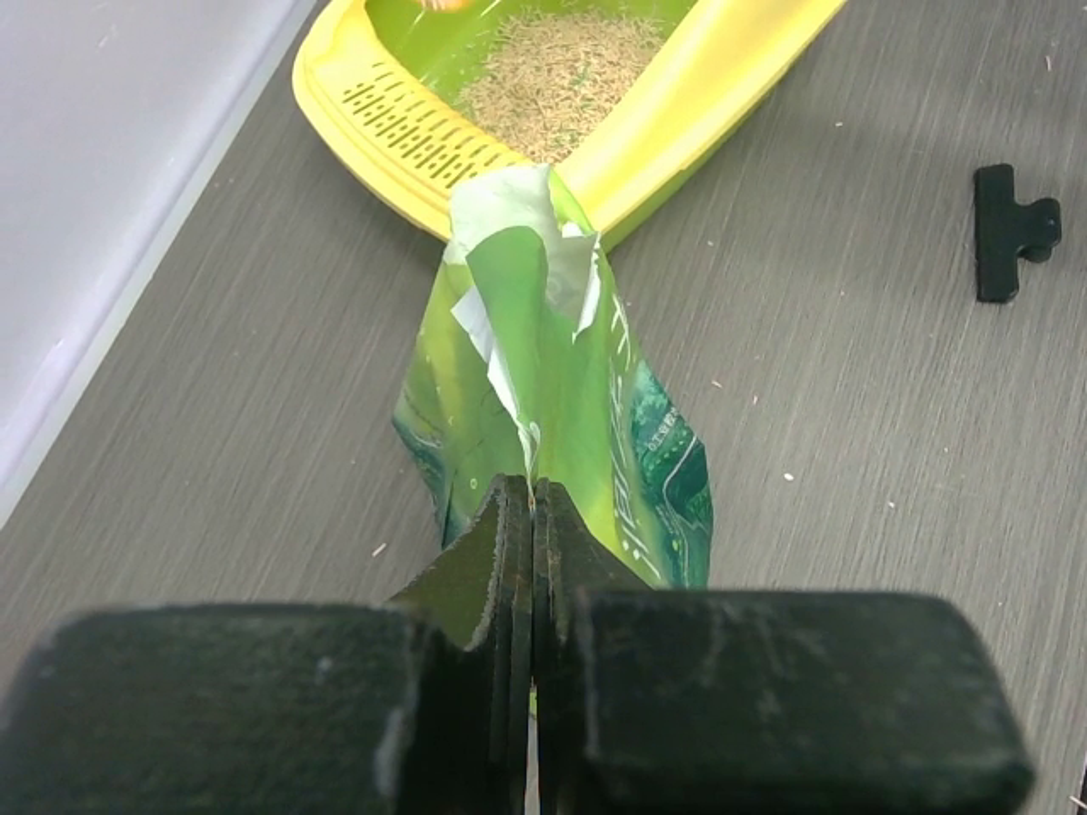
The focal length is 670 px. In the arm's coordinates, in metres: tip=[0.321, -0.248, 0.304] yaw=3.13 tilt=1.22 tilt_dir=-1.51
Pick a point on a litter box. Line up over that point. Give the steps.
Litter box: at (382, 67)
Going straight down, the gripper lands at: (615, 588)
Error right in the image ≈ -0.138 m
Error up in the image ≈ 0.336 m
Image right, in the arm's axes = (cos(yaw), sin(yaw)) = (cos(3.13), sin(3.13)) = (-1.000, 0.012)
Image up, in the arm's axes = (-sin(yaw), cos(yaw)) = (-0.012, -1.000)
Move = error right × image right + error up × image up = -0.138 × (-1.000, 0.012) + 0.336 × (-0.012, -1.000) = (0.134, -0.338) m
Target = tip + move = (0.321, -0.248) + (0.134, -0.338) = (0.455, -0.586) m
Distance to move = √(0.134² + (-0.338)²) = 0.364 m
Lined up before the move (within 0.02 m)? 0.364 ≥ 0.02, so no
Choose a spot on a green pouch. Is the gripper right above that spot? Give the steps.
Green pouch: at (527, 267)
Going straight down, the gripper lands at: (615, 588)
Error right in the image ≈ -0.006 m
Error up in the image ≈ 0.071 m
Image right, in the arm's axes = (cos(yaw), sin(yaw)) = (cos(3.13), sin(3.13)) = (-1.000, 0.012)
Image up, in the arm's axes = (-sin(yaw), cos(yaw)) = (-0.012, -1.000)
Move = error right × image right + error up × image up = -0.006 × (-1.000, 0.012) + 0.071 × (-0.012, -1.000) = (0.005, -0.071) m
Target = tip + move = (0.321, -0.248) + (0.005, -0.071) = (0.326, -0.319) m
Distance to move = √(0.005² + (-0.071)²) = 0.071 m
Lined up (within 0.02 m)? 0.071 ≥ 0.02, so no
